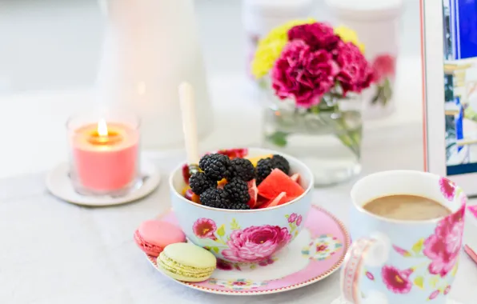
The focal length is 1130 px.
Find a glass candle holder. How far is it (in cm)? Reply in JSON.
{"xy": [104, 153], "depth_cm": 110.6}
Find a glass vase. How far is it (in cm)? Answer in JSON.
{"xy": [318, 136], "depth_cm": 112.7}
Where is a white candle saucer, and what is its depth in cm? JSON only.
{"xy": [74, 198], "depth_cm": 110.5}
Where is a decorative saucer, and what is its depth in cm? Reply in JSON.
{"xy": [285, 265], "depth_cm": 97.9}
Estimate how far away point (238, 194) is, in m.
0.957
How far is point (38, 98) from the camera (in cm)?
134.2
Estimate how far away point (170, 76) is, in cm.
120.0
